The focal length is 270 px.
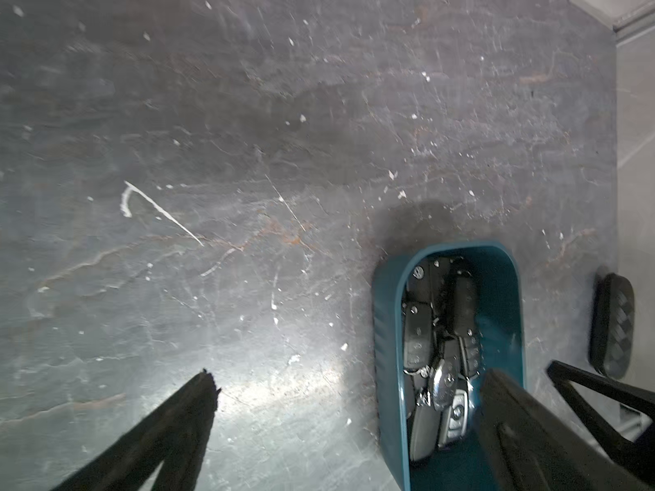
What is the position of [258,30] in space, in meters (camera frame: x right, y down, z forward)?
(-0.063, -0.186, 0.253)

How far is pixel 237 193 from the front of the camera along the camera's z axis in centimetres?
24.9

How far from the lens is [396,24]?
12.00 inches

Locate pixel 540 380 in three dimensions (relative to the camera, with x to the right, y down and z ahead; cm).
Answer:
(32.6, 19.3, 40.1)

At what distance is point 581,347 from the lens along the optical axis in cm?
43.8

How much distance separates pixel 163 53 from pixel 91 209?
0.420 ft

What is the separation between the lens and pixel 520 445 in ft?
0.26

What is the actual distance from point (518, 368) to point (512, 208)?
0.670ft

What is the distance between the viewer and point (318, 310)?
0.908ft

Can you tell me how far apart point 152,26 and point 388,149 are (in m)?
0.23

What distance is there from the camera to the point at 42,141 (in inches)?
8.10

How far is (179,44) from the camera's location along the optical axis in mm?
232

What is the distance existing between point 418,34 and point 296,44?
0.16 m

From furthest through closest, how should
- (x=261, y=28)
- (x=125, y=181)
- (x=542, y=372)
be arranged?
(x=542, y=372), (x=261, y=28), (x=125, y=181)

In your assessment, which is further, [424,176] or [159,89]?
[424,176]

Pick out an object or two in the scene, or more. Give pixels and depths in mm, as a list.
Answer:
- black quilted case (613, 323): 420 mm
- box (385, 340): 259 mm

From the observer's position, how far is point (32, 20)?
0.662 ft

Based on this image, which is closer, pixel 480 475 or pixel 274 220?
pixel 274 220
